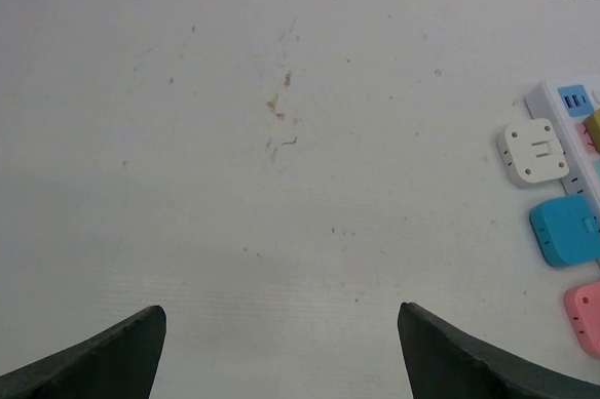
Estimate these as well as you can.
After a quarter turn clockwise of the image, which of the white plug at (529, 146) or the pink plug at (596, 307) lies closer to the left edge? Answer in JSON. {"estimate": "the pink plug"}
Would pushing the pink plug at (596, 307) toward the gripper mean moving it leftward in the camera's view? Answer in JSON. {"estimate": "yes"}
